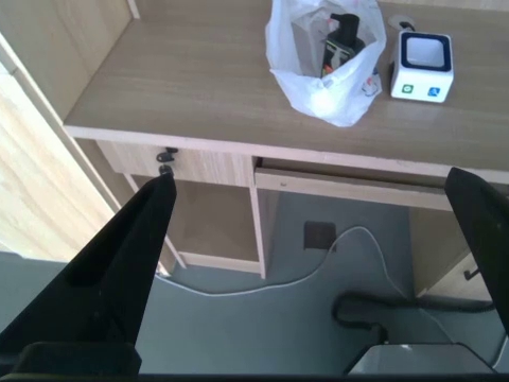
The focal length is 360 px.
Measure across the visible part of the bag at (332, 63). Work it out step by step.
True size ~ 15.2 cm
Endpoints: (269, 63), (375, 63)
Size in the image = 375 - 269 = 106 px
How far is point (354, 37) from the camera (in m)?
0.522
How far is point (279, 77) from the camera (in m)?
0.498
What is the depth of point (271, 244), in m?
1.180
